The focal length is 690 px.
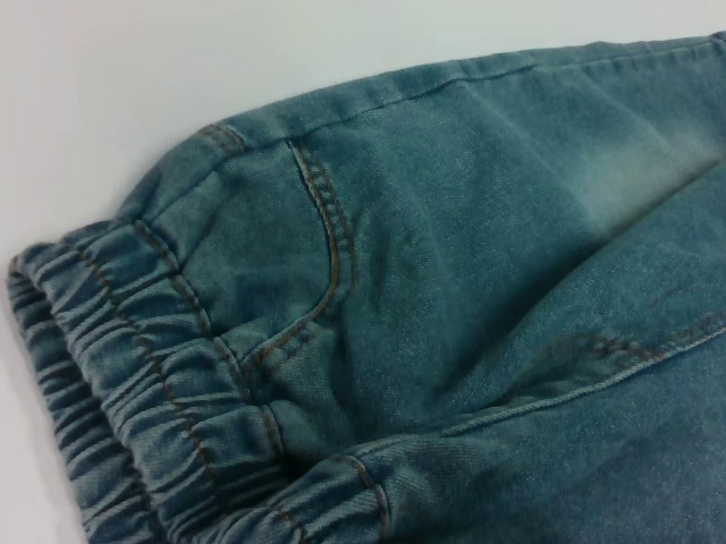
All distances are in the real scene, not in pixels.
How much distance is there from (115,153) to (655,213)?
0.792 feet

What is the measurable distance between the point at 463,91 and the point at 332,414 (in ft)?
0.635

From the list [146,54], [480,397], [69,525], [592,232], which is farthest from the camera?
[592,232]

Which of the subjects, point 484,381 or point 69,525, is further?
point 484,381

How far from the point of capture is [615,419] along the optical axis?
26.3 cm

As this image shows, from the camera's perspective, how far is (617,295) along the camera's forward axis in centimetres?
28.7

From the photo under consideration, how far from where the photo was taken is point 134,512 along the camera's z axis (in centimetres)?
20.3

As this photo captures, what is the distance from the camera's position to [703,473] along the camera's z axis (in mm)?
286

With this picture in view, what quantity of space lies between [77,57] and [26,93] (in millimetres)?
28

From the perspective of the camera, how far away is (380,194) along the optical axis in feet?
0.967

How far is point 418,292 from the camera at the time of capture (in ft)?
0.903

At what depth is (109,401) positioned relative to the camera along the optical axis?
0.683 feet

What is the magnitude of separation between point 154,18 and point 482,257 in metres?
0.176

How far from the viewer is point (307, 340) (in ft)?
0.802

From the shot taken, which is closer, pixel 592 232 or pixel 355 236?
pixel 355 236

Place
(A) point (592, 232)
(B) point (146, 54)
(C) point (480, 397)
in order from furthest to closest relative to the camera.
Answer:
(A) point (592, 232), (B) point (146, 54), (C) point (480, 397)

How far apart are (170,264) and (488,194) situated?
0.155m

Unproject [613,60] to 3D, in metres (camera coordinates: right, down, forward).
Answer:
(0.156, -0.131, 0.423)

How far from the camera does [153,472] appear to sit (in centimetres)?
20.2

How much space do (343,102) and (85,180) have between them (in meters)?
0.120

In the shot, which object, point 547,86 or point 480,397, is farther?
point 547,86

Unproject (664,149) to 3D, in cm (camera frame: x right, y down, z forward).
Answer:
(17.8, -7.3, 40.2)

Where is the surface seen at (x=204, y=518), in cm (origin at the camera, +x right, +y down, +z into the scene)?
(-4.4, 7.1, 20.4)
